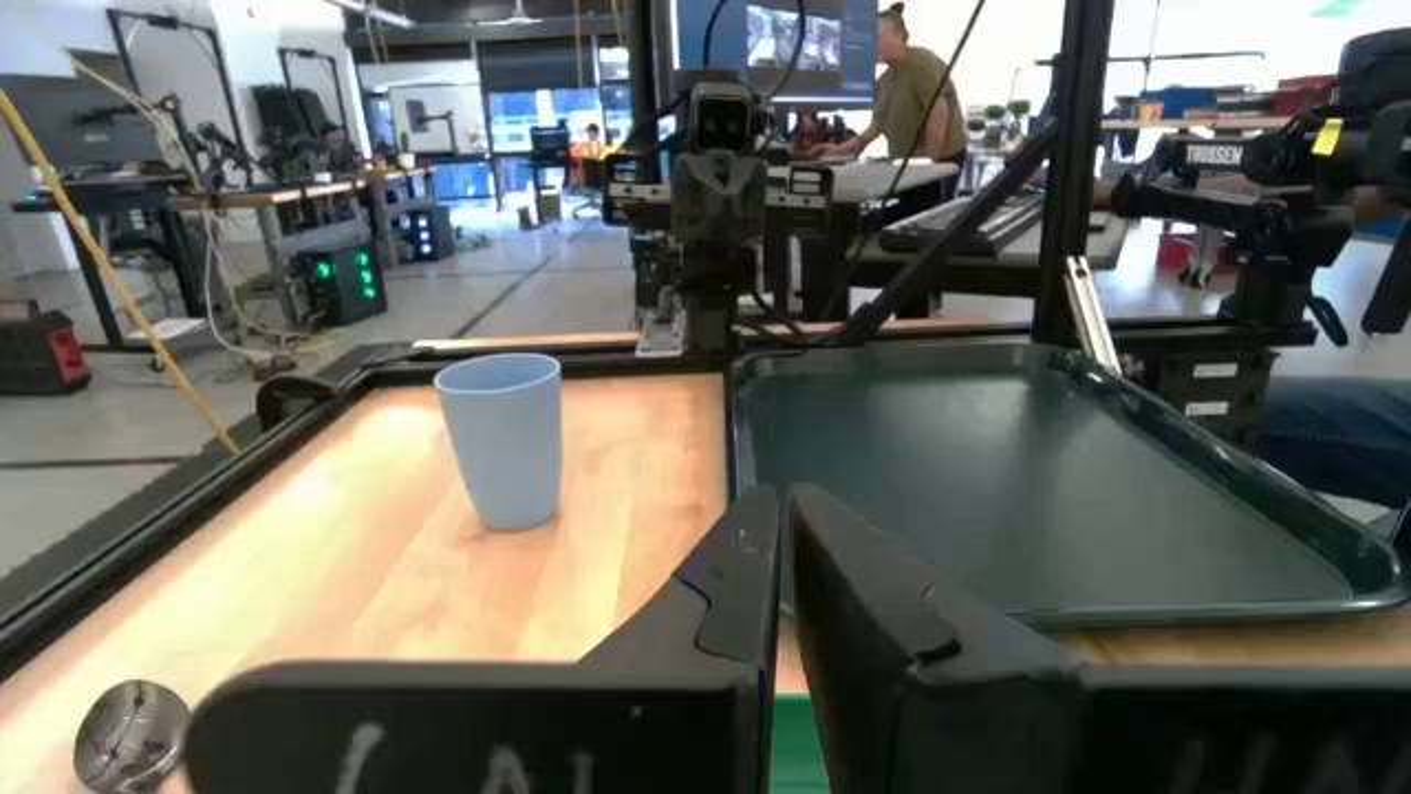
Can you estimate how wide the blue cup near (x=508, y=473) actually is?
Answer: About 0.067 metres across.
